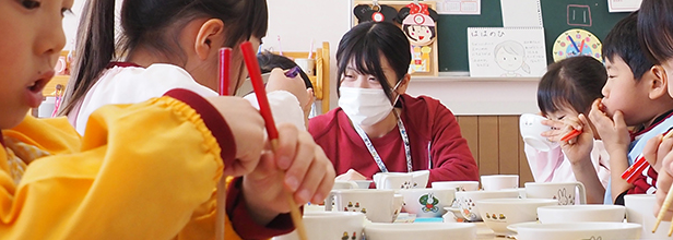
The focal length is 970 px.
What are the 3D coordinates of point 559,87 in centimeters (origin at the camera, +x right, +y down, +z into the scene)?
(72, -10, 306)

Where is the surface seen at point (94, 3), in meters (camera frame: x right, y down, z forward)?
(-0.45, -0.22, 1.94)

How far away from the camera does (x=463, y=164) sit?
313 cm

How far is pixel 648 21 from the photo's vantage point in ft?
6.36

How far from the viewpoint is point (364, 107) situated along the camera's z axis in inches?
125

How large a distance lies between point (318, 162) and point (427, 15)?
116 inches

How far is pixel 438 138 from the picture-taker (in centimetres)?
328

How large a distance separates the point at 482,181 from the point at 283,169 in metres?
1.58

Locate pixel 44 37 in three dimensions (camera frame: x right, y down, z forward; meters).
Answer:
(-0.25, -0.07, 0.89)

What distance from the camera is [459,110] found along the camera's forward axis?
373 centimetres

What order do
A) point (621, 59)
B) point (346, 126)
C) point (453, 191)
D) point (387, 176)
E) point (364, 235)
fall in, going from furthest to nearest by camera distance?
point (346, 126), point (621, 59), point (387, 176), point (453, 191), point (364, 235)

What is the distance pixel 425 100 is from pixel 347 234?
2.46 meters

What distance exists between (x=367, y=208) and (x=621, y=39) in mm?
1453

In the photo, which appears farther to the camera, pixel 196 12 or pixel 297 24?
pixel 297 24

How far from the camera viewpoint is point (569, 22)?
3718mm

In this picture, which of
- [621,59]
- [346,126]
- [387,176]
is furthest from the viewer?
[346,126]

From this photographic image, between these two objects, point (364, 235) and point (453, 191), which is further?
point (453, 191)

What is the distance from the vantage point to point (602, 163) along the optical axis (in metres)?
2.85

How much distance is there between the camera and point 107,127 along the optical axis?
702 mm

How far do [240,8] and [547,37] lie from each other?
2.00m

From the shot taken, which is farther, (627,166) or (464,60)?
(464,60)

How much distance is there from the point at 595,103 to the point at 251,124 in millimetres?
2060

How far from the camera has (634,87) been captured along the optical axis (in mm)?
2582
